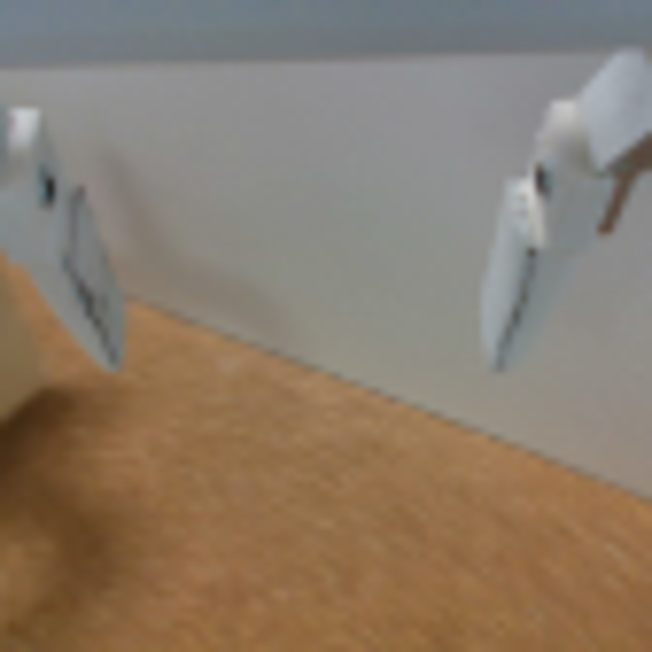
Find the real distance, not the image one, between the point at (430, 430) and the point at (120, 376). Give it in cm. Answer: 18.2cm
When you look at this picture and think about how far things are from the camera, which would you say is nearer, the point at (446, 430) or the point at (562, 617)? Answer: the point at (562, 617)
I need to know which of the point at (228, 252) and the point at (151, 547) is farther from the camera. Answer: the point at (228, 252)
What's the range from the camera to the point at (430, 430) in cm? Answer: 42.6cm
